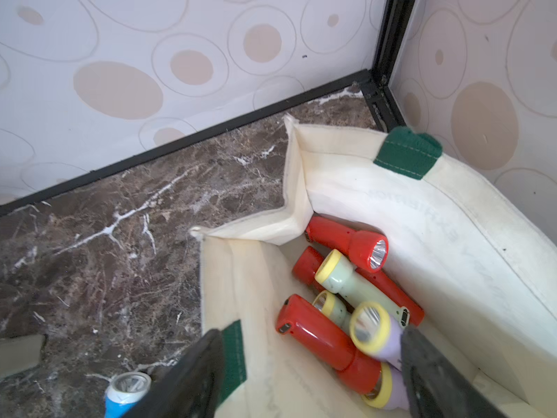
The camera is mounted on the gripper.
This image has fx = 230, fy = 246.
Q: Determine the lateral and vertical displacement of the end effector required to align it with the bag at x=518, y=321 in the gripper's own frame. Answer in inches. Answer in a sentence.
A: Shift 6.4 inches to the right and 2.7 inches down.
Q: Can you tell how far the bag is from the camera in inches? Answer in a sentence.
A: The depth is 7.3 inches.
